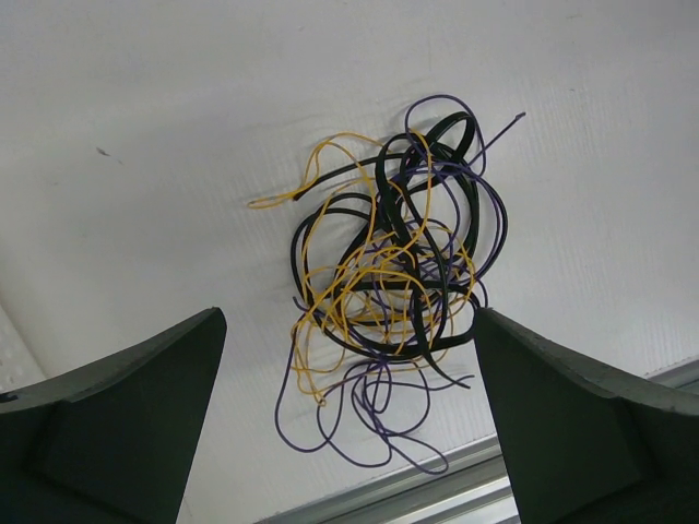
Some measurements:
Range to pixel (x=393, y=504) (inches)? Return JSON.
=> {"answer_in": 13}
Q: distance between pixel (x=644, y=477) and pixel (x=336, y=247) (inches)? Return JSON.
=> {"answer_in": 9}
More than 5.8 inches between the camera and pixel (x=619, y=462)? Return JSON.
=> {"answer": false}
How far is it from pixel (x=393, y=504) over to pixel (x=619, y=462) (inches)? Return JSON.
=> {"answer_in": 12}
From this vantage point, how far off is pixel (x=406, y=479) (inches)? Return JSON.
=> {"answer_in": 13}
